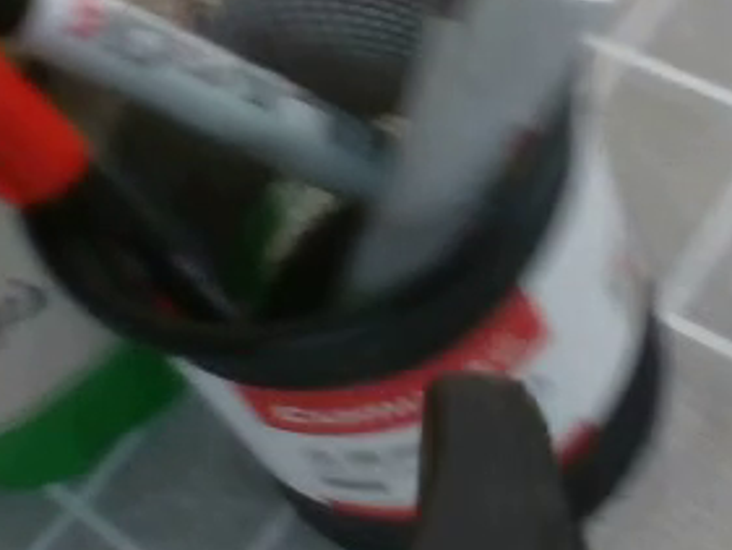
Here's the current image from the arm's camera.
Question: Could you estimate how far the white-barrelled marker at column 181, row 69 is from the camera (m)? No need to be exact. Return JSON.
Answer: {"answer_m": 0.25}

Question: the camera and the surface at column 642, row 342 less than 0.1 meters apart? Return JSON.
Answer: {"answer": false}

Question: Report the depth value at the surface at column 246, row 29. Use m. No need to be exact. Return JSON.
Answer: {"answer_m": 0.27}

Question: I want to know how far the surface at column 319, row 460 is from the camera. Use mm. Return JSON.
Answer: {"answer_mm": 259}

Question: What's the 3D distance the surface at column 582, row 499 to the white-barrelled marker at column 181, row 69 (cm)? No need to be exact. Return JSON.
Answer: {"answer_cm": 10}

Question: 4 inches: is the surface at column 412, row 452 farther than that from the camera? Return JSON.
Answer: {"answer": true}

